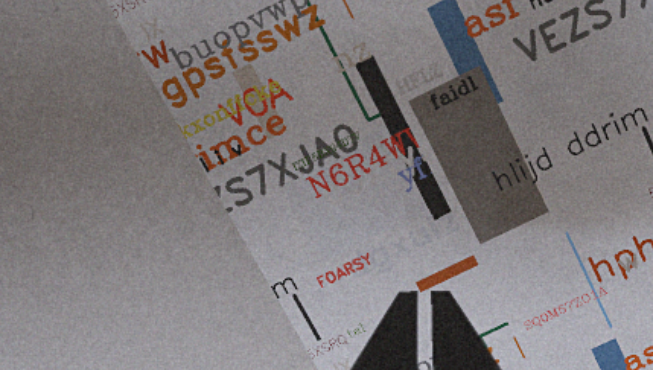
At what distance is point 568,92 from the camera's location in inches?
6.79

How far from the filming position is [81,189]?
0.207m

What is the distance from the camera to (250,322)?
0.209 metres

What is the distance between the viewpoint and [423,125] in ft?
0.600

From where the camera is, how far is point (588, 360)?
19.3 cm

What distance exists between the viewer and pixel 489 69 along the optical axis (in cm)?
17.5

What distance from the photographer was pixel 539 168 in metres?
0.180
